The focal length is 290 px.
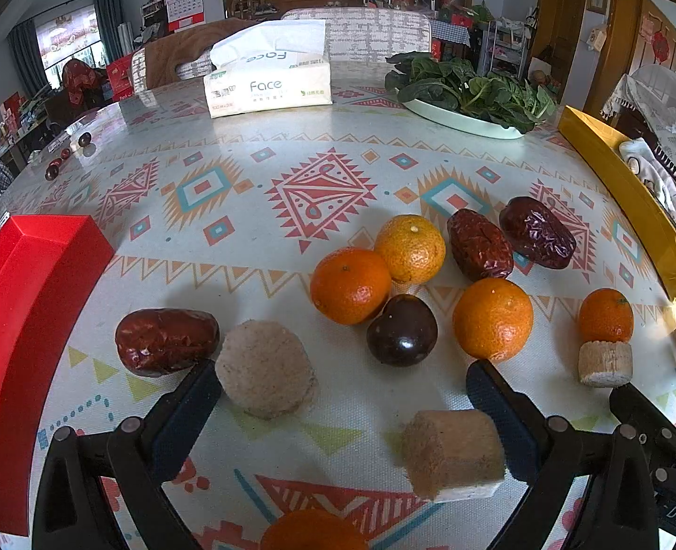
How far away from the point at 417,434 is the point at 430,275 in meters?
0.069

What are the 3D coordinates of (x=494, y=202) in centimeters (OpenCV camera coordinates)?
(11.1, -5.2, 17.9)

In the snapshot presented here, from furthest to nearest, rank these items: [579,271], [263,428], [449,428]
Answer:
[579,271] → [263,428] → [449,428]

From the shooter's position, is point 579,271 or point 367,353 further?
point 579,271

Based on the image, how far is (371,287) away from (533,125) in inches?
9.87

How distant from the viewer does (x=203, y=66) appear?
0.597 m

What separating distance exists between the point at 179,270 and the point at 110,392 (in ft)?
0.260

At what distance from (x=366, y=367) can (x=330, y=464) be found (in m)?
0.043

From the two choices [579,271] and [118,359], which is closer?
[118,359]

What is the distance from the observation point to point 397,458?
9.2 cm

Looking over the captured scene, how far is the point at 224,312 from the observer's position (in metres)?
0.131

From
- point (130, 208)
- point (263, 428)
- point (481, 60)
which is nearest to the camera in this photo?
point (263, 428)

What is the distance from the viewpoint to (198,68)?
59.9 cm

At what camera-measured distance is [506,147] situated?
234mm

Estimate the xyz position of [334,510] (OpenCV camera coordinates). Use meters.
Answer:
(-0.002, 0.086, 0.080)

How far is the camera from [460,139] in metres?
0.237

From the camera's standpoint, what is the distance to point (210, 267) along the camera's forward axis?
14.8cm

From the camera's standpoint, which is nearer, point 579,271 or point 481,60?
point 579,271

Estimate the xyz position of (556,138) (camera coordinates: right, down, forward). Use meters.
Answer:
(0.292, -0.185, 0.273)

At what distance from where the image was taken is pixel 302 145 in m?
0.224

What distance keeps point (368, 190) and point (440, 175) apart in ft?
0.196

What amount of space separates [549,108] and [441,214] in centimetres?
24.2

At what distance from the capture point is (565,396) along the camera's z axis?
9.8cm
